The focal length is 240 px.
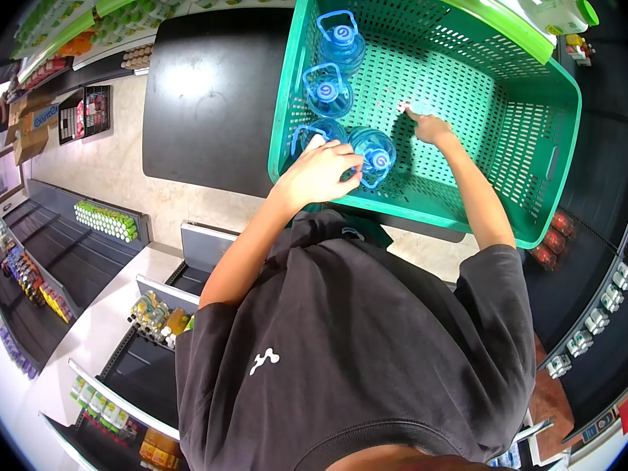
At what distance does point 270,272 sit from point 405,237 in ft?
4.321

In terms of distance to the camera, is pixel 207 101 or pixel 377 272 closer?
pixel 377 272

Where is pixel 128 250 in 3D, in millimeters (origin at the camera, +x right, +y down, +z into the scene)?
(-1542, 126, 1573)

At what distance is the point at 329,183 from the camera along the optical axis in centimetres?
35.9

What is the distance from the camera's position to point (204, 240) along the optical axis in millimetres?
1460

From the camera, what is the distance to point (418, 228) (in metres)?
0.729

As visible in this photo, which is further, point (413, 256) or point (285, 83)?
point (413, 256)

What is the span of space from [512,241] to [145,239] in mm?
2202

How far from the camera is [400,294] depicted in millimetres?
287

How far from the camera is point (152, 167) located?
711 millimetres

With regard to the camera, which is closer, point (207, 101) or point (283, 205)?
point (283, 205)

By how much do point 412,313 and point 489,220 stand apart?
0.203 metres

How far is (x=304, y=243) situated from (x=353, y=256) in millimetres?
137

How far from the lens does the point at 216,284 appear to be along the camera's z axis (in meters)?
0.371

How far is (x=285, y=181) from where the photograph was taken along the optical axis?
351 millimetres

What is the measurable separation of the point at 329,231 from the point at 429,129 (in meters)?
0.320

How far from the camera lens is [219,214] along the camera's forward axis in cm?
160.4

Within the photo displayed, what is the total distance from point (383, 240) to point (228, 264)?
1.274 feet

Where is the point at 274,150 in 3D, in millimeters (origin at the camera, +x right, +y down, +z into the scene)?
(-62, -133, 360)

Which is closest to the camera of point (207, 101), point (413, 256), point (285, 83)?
point (285, 83)

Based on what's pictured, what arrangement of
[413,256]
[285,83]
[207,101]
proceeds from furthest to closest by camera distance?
[413,256] > [207,101] > [285,83]

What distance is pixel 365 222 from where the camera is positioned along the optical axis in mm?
671

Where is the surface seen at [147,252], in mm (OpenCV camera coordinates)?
(-1313, 136, 1577)
